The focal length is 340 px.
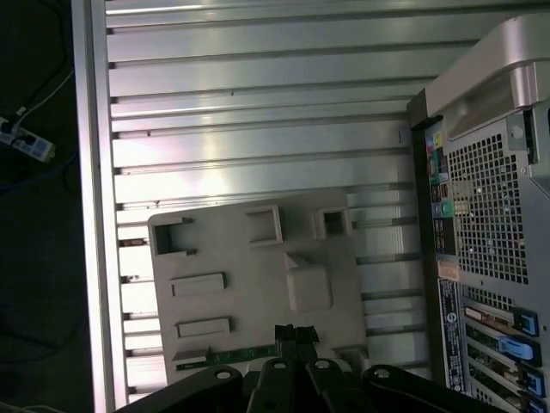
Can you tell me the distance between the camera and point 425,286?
14.10 inches

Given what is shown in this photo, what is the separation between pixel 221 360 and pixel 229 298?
0.207 feet

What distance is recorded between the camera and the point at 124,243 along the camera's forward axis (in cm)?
37.3

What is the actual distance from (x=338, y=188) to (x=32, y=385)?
1361 millimetres

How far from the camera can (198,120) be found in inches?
14.87

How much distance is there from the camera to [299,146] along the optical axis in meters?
0.379

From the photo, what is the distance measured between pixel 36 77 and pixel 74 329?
914mm

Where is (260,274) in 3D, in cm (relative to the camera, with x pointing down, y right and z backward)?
(6.9, -1.5, -36.5)

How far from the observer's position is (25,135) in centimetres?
117.1

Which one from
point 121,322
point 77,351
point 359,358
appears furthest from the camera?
point 77,351

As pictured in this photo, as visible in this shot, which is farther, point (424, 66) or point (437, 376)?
point (424, 66)

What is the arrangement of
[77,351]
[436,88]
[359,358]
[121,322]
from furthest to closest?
[77,351]
[121,322]
[359,358]
[436,88]

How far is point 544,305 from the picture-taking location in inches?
8.68

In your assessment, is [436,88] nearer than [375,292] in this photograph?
Yes

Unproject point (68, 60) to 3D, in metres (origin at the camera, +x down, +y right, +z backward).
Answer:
(-0.545, -0.751, -1.221)

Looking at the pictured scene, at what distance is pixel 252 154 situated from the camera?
37.7 cm

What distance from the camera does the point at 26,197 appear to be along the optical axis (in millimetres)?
1186

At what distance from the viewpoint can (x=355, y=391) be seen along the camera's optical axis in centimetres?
9.6

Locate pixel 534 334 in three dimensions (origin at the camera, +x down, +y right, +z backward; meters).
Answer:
(0.083, 0.175, -0.227)

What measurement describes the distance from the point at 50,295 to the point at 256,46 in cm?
120.2

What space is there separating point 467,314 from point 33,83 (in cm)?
148.8

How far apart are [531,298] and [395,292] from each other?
0.503 ft

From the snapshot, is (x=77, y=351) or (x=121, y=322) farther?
(x=77, y=351)
